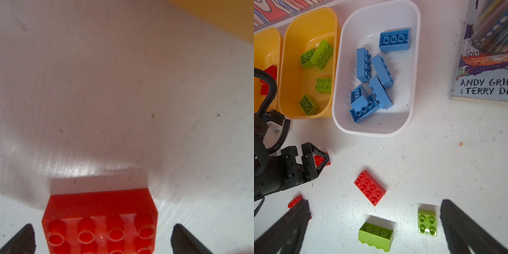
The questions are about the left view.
Which one, up or down in the camera frame, makes the tool point straight at the red brick at pixel column 96, row 205? -> up
i need the depth for the red brick at pixel column 96, row 205
Measure in inches. Round it. Just the number. -> 4
